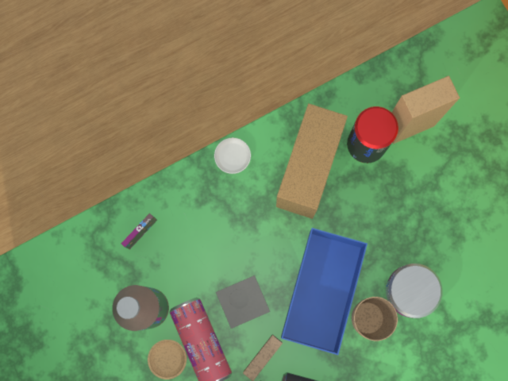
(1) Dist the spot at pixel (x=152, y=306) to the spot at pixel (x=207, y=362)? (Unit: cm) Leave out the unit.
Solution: 14.0
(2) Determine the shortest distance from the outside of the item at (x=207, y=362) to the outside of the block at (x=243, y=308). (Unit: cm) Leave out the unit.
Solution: 2.7
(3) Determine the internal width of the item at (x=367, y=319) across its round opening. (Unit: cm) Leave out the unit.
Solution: 6.2
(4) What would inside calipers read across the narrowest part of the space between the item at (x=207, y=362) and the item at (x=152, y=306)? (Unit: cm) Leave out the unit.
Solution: 0.5
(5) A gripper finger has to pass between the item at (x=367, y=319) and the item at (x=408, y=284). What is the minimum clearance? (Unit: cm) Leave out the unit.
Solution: 1.4
